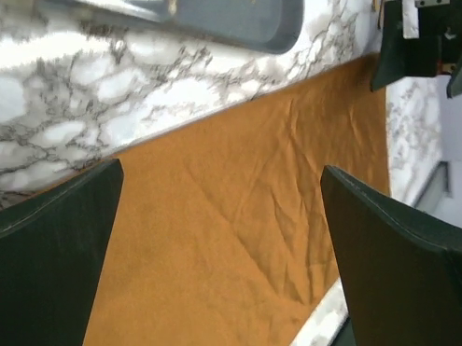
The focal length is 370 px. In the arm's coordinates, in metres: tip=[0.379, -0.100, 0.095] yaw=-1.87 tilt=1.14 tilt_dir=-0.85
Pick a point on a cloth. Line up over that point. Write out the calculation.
Cloth: pixel (219, 261)
Going straight down, the gripper lands at: (113, 164)
Error right in the picture ≈ 0.089 m
Error up in the picture ≈ -0.077 m
Picture right, in the arm's axes = (cos(yaw), sin(yaw)) = (cos(-1.87), sin(-1.87)) = (-0.295, -0.956)
Picture up, in the arm's axes = (-sin(yaw), cos(yaw)) = (0.956, -0.295)
Move = error right * picture right + error up * picture up = 0.089 * (-0.295, -0.956) + (-0.077) * (0.956, -0.295) = (-0.100, -0.062) m
Target = tip + move = (0.379, -0.100) + (-0.100, -0.062) = (0.279, -0.162) m
Distance to move = sqrt((-0.100)^2 + (-0.062)^2) = 0.118 m
Lined up to begin with (within 0.02 m)? 0.118 >= 0.02, so no
